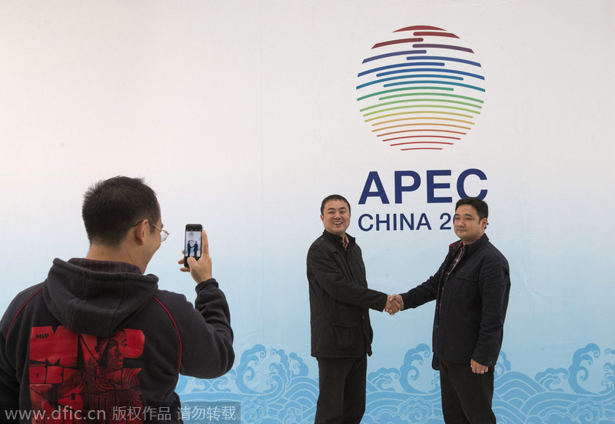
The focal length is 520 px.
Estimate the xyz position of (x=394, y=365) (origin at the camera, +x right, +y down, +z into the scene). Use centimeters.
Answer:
(61, 107, 360)

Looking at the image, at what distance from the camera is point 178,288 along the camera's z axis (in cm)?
379

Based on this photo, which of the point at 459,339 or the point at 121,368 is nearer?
the point at 121,368

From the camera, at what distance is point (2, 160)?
3842 millimetres

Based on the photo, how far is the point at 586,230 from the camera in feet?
11.7

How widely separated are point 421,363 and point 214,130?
2.21 meters

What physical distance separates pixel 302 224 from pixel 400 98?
1144 mm

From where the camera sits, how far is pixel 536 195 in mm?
3570

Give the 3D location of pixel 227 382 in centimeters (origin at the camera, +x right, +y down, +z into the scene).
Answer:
(-57, 121, 367)

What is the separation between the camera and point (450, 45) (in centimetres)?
365

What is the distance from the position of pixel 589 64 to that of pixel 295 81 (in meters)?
2.04

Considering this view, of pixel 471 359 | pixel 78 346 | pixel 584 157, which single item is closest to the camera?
pixel 78 346

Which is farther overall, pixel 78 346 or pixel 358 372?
pixel 358 372

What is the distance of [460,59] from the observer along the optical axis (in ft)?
12.0

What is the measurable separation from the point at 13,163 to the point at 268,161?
1.92 meters

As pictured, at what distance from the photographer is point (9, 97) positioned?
384 cm

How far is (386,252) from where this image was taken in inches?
143

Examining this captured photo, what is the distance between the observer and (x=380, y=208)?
3.63 meters

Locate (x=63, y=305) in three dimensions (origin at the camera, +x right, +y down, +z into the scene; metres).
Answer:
(-0.56, 0.21, 1.18)

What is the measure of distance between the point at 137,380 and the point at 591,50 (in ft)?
12.0

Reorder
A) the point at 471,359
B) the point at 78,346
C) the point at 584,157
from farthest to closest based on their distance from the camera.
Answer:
the point at 584,157 > the point at 471,359 > the point at 78,346

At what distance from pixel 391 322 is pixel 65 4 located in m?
3.34

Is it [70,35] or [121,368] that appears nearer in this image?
[121,368]
